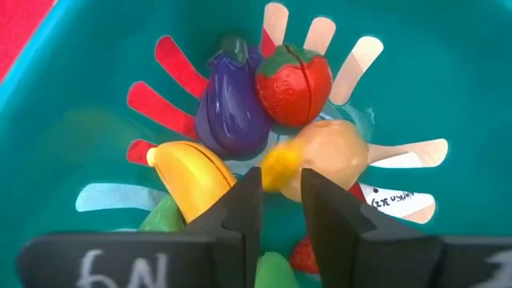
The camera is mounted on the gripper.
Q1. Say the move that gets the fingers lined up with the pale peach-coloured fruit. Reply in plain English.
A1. You'd go 2.9 cm right and 0.1 cm up.

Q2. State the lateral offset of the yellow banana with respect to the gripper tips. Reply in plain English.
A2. 4.3 cm left or so.

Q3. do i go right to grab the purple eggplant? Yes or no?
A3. no

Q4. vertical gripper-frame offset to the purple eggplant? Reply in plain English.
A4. A correction of 2.1 cm up.

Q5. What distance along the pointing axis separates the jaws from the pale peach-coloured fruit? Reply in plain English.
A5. 2.9 cm ahead.

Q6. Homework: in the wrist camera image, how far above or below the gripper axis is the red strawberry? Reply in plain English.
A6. Should be 3.8 cm up.

